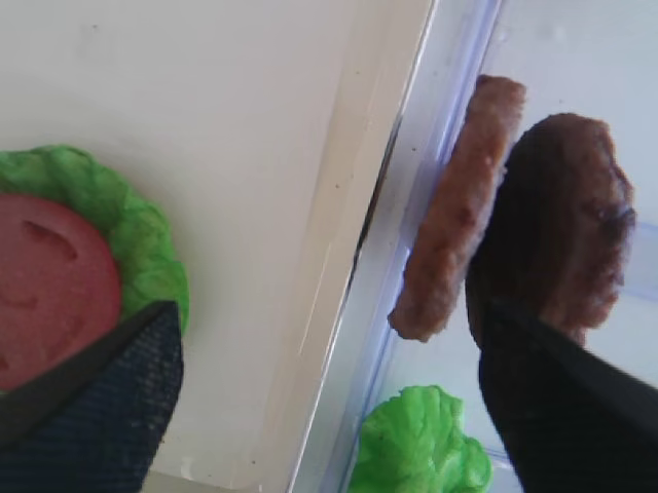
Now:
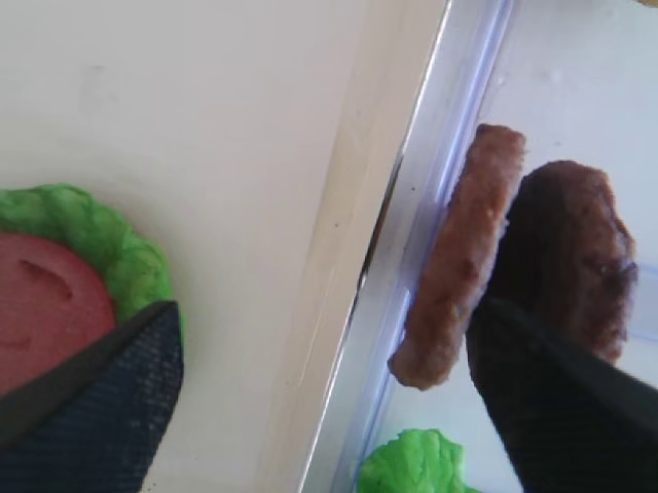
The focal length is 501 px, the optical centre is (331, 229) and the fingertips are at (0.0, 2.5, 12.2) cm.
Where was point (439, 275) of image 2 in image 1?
[437, 223]
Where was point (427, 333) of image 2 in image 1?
[425, 281]
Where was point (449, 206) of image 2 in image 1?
[449, 162]
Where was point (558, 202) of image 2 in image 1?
[558, 153]
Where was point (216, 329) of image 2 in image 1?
[219, 290]
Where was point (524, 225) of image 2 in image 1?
[524, 180]
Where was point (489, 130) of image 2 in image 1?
[489, 81]
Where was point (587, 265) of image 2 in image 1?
[585, 211]
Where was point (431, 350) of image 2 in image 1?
[429, 298]
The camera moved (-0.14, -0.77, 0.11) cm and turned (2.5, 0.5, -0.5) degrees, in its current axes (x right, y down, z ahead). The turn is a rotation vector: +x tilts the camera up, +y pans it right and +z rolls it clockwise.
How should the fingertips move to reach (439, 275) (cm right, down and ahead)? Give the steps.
Match in image 1: (437, 223)
Lens distortion: small
With the camera's turn undone = (437, 223) rotated by (-2.5, -0.5, 0.5) degrees = (432, 246)
Shift in y = 246 − 275 = -29 px
Pixels from centre = 246 − 229 = 17 px
Depth = (focal length × move down − pixels from centre × move ahead) ÷ shift = (501 × (-0.77) − 17 × 0.11) ÷ (-29) = (-385.77 − 1.87) ÷ (-29) = -387.64 ÷ (-29) = 13.4 cm
Right of the camera = (x − centre x) × depth ÷ focal length = (439 − 331) × 13.4 ÷ 501 = 2.9 cm
Down from the camera = (y − centre y) × depth ÷ focal length = (275 − 229) × 13.4 ÷ 501 = 1.2 cm
From the fingertips = (right, down, depth) − fingertips = (2.9, 1.2, 13.4) − (0.0, 2.5, 12.2) = (2.9, -1.3, 1.2) cm
Would closing now pinch that exact spot? no
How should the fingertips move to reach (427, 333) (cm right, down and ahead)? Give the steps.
Match in image 1: (425, 281)
Lens distortion: small
With the camera's turn undone = (425, 281) rotated by (-2.5, -0.5, 0.5) degrees = (420, 304)
Shift in y = 304 − 333 = -29 px
Pixels from centre = 304 − 229 = 75 px
Depth = (focal length × move down − pixels from centre × move ahead) ÷ shift = (501 × (-0.77) − 75 × 0.11) ÷ (-29) = (-385.77 − 8.25) ÷ (-29) = -394.02 ÷ (-29) = 13.6 cm
Right of the camera = (x − centre x) × depth ÷ focal length = (427 − 331) × 13.6 ÷ 501 = 2.6 cm
Down from the camera = (y − centre y) × depth ÷ focal length = (333 − 229) × 13.6 ÷ 501 = 2.8 cm
From the fingertips = (right, down, depth) − fingertips = (2.6, 2.8, 13.6) − (0.0, 2.5, 12.2) = (2.6, 0.3, 1.4) cm
Would closing now pinch that exact spot? maybe
